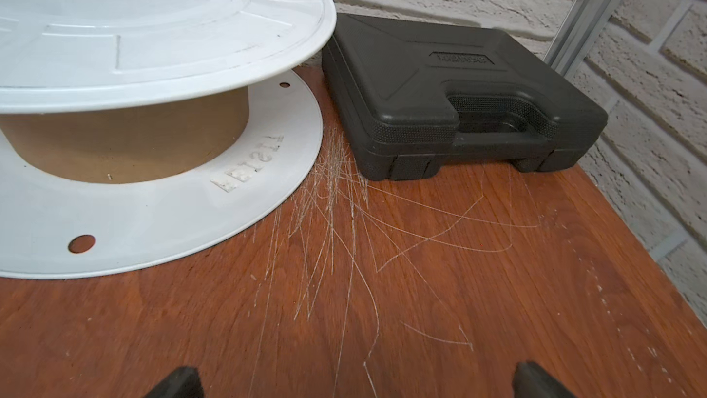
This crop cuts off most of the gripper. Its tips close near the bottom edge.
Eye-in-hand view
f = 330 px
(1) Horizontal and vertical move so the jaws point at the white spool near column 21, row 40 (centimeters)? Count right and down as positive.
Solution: (-14.6, -8.2)
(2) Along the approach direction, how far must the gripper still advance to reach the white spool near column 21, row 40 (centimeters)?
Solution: 8.9
